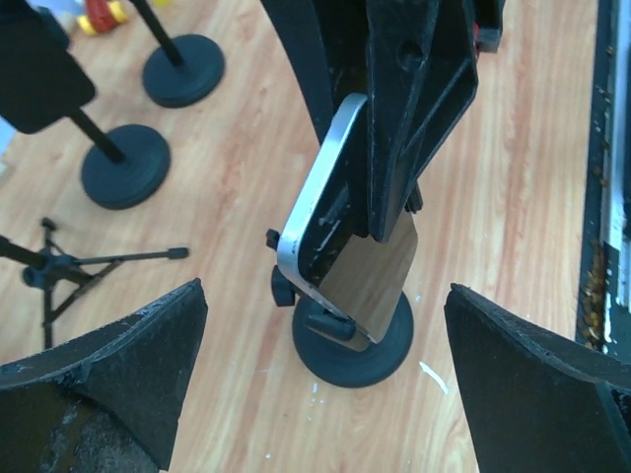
### how far past the surface at (338,66) is the surface at (255,382), depth-wise
Options: 4.7 inches | 2.3 inches | 9.8 inches | 1.1 inches
9.8 inches

### What is the depth value of the surface at (383,402)?
Options: 9.7 inches | 22.0 inches | 33.2 inches | 14.6 inches
14.6 inches

### How far does the camera sit from the surface at (468,449)?
Options: 13.5 inches | 20.0 inches
13.5 inches

### What distance is there between the surface at (383,402) and the surface at (253,251)?
Options: 4.1 inches | 7.7 inches
7.7 inches

### What's the length of the vector from the surface at (78,38) to the surface at (399,157)?
Options: 16.6 inches | 41.2 inches | 26.1 inches
26.1 inches

